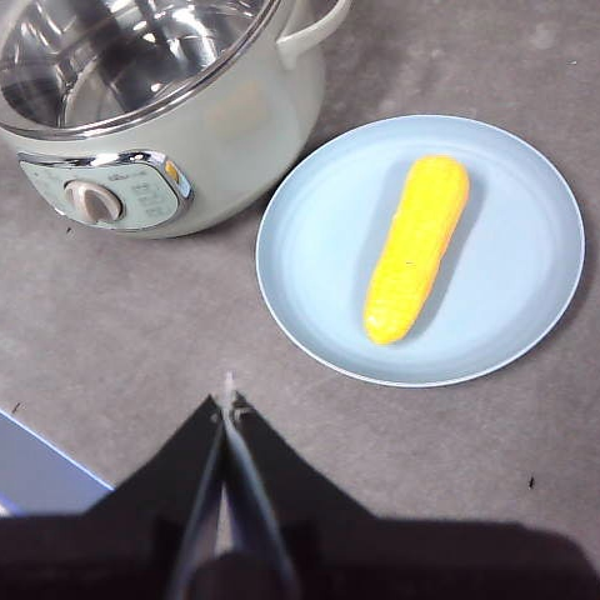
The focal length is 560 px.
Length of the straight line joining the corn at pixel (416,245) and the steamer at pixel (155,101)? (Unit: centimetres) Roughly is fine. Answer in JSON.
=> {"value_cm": 18}
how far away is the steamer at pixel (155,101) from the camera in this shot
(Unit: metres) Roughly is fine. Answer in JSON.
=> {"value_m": 0.32}
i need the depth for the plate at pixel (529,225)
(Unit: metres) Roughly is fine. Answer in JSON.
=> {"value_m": 0.36}
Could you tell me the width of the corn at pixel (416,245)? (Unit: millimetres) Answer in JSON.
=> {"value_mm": 35}
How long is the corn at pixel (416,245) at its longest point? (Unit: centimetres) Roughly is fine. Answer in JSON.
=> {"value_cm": 13}
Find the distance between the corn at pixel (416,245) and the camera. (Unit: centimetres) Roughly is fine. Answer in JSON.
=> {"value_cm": 35}
